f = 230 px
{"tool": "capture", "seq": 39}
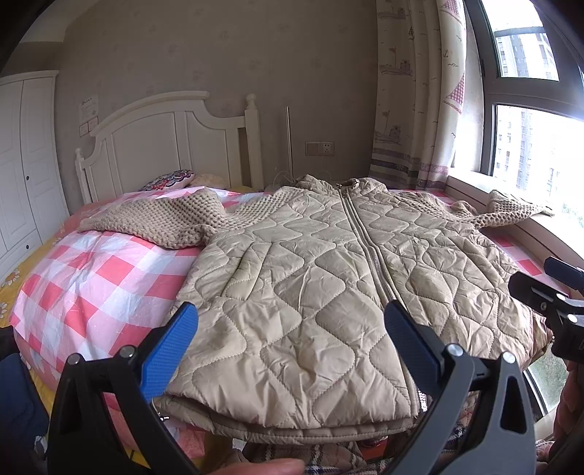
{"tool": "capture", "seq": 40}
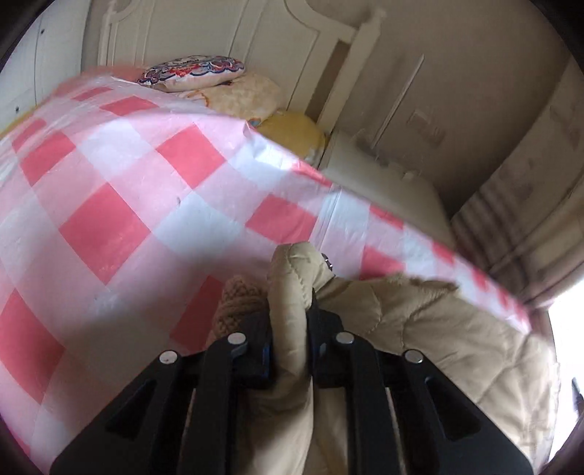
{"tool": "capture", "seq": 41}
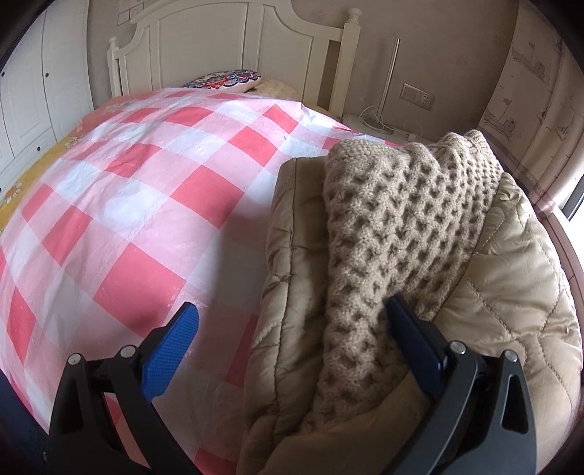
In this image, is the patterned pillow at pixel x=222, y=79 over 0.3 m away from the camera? yes
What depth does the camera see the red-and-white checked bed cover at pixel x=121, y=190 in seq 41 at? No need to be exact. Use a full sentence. The distance between the lens and the red-and-white checked bed cover at pixel x=121, y=190 in seq 41 is 0.17 m.
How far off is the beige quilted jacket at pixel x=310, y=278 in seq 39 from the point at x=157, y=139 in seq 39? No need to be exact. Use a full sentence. The real-world distance between the point at x=157, y=139 in seq 39 and the beige quilted jacket at pixel x=310, y=278 in seq 39 is approximately 1.40 m.
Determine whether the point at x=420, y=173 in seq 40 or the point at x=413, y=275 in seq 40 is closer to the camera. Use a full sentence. For the point at x=420, y=173 in seq 40 versus the point at x=413, y=275 in seq 40, closer to the camera is the point at x=413, y=275 in seq 40.
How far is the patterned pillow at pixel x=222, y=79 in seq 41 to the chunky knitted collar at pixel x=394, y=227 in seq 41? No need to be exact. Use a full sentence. From the patterned pillow at pixel x=222, y=79 in seq 41 to the chunky knitted collar at pixel x=394, y=227 in seq 41 it is 0.87 m.
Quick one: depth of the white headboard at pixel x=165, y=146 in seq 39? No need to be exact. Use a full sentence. The range from the camera to the white headboard at pixel x=165, y=146 in seq 39 is 1.16 m.
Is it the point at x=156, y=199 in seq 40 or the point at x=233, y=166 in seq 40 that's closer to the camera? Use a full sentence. Comparing the point at x=156, y=199 in seq 40 with the point at x=233, y=166 in seq 40, the nearer to the camera is the point at x=156, y=199 in seq 40.
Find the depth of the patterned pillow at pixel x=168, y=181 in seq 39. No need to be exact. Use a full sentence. Relative to the camera, the patterned pillow at pixel x=168, y=181 in seq 39 sits at a depth of 0.96 m.
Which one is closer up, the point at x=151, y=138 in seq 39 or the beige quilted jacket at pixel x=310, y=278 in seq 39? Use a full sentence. Comparing the point at x=151, y=138 in seq 39 with the beige quilted jacket at pixel x=310, y=278 in seq 39, the nearer to the camera is the beige quilted jacket at pixel x=310, y=278 in seq 39.
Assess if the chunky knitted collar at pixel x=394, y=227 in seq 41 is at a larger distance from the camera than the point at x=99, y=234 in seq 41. no
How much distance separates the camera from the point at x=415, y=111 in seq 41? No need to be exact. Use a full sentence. The camera sees the point at x=415, y=111 in seq 41 at a depth of 0.85 m.
